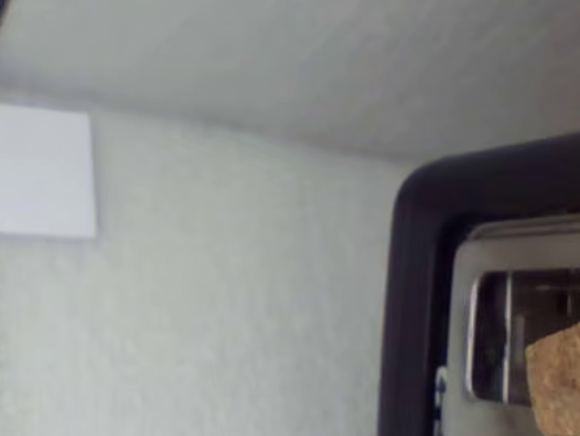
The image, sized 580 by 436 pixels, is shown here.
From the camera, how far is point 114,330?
1.805 ft

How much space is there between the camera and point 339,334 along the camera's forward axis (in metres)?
0.632

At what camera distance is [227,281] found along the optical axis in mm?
603

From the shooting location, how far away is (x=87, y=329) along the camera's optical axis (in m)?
0.543

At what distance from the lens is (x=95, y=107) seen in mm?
599

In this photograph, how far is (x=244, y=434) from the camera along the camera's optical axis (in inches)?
22.24

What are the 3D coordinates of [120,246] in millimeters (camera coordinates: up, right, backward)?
(-16, -101, -575)

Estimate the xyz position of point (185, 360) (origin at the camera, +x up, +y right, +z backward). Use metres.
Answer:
(-0.084, -0.062, -0.566)

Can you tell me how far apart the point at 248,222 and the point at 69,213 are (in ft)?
0.397

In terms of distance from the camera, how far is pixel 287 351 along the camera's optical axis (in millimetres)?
604

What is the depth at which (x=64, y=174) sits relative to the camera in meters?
0.572

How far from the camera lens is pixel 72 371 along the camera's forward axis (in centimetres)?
52.7

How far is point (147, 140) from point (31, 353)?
0.163 metres

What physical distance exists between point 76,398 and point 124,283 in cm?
7.7

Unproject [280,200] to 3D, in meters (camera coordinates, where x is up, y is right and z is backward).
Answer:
(0.012, -0.006, -0.650)
